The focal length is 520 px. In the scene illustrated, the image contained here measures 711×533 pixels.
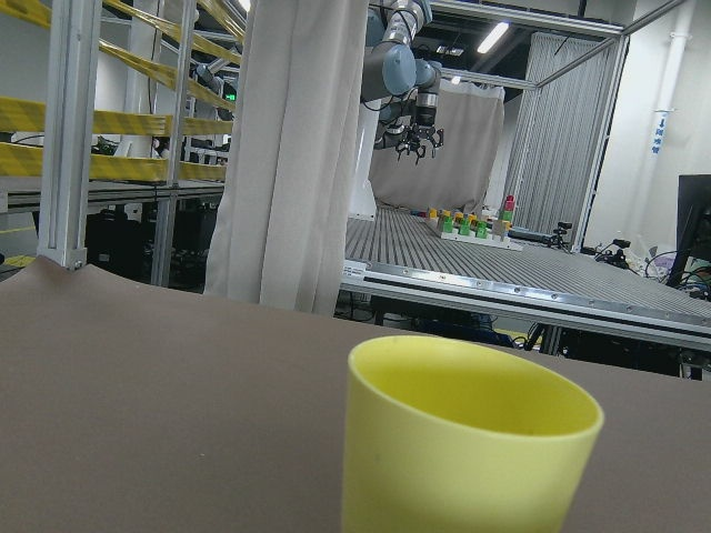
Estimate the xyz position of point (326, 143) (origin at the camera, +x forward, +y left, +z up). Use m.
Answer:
(1.011, 0.059, 0.246)

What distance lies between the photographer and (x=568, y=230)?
2272 mm

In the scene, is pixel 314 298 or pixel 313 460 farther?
pixel 314 298

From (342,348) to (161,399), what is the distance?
17.0 cm

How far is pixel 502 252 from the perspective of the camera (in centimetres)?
173.0

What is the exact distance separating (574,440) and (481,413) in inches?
2.47

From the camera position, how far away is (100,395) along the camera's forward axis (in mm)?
297

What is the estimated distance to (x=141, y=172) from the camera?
2018 millimetres

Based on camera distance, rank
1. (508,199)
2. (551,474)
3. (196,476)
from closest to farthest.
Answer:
(551,474) → (196,476) → (508,199)

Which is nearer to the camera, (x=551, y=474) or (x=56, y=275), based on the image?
(x=551, y=474)

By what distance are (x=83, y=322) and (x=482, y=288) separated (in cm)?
83.9

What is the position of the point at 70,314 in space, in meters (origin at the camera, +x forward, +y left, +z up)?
(0.411, 0.227, -0.036)

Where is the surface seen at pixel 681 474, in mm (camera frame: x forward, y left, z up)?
(307, -194, -123)

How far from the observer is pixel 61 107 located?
0.483 m

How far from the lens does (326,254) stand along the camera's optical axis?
1065 millimetres

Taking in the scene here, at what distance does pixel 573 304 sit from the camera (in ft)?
3.568

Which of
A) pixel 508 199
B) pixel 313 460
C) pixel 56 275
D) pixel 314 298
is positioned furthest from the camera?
pixel 508 199

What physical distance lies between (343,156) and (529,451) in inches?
38.32

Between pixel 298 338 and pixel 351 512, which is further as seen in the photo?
pixel 298 338

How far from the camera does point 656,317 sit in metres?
1.085

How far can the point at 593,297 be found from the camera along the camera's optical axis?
1.110 metres

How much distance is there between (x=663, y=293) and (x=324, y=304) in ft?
2.907
